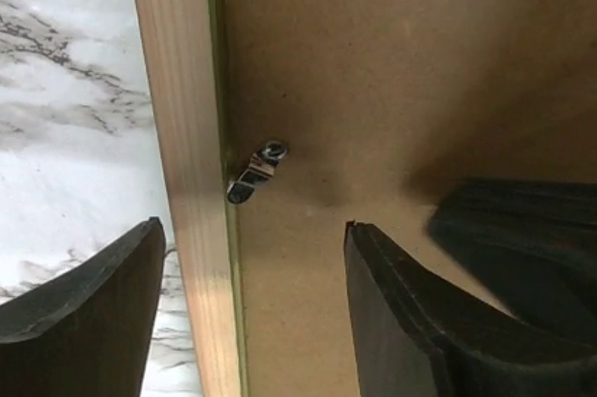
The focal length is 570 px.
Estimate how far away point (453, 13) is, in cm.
12.3
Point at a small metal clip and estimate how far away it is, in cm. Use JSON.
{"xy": [260, 166], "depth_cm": 15.0}
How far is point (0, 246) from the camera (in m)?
0.190
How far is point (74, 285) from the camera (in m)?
0.098
